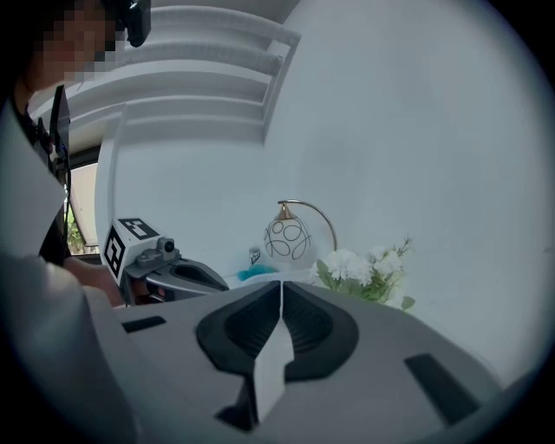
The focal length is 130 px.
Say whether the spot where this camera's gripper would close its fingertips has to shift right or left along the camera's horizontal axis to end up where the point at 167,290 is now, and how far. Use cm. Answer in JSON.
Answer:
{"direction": "left", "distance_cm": 12.4}

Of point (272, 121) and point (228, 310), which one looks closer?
point (228, 310)

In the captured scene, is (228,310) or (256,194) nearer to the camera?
(228,310)

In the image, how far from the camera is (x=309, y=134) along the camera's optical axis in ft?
1.343

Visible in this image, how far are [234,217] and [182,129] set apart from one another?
0.616m

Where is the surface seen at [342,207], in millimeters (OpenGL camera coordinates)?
(166, 30, -328)

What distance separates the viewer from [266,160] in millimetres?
759

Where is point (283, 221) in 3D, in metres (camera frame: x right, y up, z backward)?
(0.009, -0.006, -0.326)

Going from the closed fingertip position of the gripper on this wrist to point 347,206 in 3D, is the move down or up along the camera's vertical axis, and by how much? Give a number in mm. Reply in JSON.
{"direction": "up", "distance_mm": 85}

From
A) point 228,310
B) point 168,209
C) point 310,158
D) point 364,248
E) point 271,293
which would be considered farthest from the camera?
point 168,209

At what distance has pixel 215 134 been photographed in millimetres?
661

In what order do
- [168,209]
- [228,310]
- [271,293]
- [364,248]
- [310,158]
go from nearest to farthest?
[228,310]
[271,293]
[364,248]
[310,158]
[168,209]

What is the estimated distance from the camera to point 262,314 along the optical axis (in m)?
0.076

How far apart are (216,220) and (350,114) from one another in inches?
29.49

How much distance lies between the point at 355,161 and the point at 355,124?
97 mm

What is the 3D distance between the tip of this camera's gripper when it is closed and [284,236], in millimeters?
202

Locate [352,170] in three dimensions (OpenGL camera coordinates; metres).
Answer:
(0.180, 0.120, -0.288)

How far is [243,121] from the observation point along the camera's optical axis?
2.396 feet

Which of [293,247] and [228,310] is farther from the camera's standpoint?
[293,247]

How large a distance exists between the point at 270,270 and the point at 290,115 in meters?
0.797

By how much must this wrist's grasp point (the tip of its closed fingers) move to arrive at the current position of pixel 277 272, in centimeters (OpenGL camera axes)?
(-0.2, -23.8, -57.2)

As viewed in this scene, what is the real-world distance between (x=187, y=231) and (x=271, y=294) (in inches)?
28.85

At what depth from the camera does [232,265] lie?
747mm

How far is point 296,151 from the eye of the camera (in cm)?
48.8

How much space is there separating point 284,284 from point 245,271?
27.37 inches

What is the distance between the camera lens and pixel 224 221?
0.716 m

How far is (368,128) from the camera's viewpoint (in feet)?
0.748
